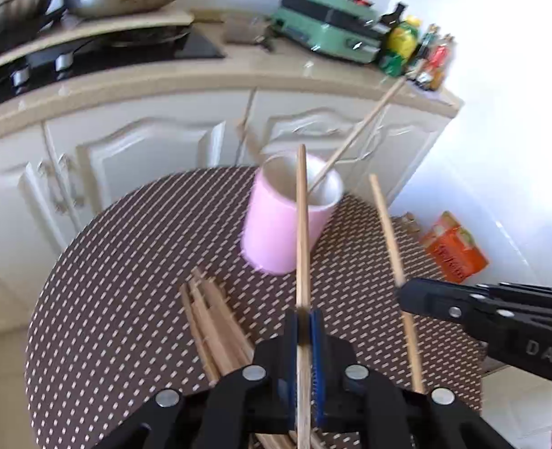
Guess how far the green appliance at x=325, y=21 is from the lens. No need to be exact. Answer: 58 centimeters.
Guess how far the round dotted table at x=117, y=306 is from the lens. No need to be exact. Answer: 24 centimeters.
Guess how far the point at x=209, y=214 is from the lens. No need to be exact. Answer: 34 centimeters.
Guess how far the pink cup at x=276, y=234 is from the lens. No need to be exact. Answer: 26 centimeters.
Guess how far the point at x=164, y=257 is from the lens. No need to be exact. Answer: 29 centimeters.
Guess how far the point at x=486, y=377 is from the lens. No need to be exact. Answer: 75 centimeters.
